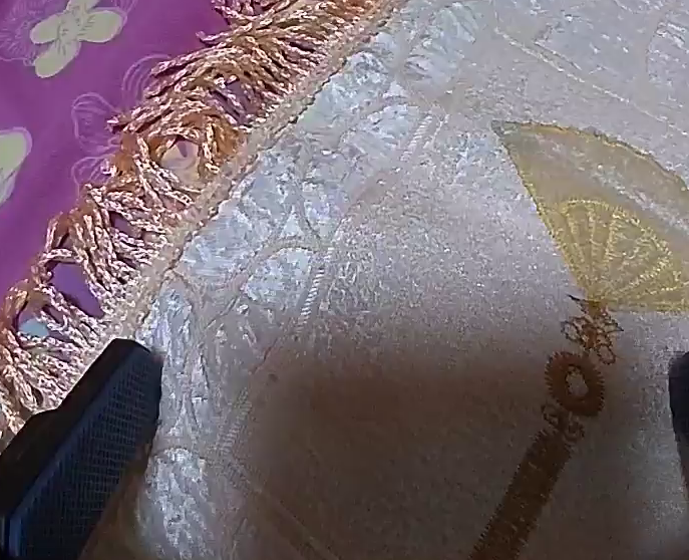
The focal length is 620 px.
Operator: does the point at (9, 171) exceed 0.069 m in distance from the camera
True or false?
Robot: true
Operator: How far does the camera sit from the point at (36, 442)? I need it in meters.
Robot: 0.083
Operator: How far back from the point at (495, 283) is the point at (134, 27) along the optical axis? I need it in meters.
Robot: 0.049
Operator: Say the depth of the point at (113, 526). I need it in meters.
Robot: 0.107
Operator: Distance of the point at (538, 381) from the lens? I need it in meters.
Robot: 0.112
Operator: Give me the depth of the point at (640, 422). I need it in meters.
Robot: 0.106
Operator: how far away is the point at (36, 442) from the point at (9, 171)
I need it in meters.
Robot: 0.096
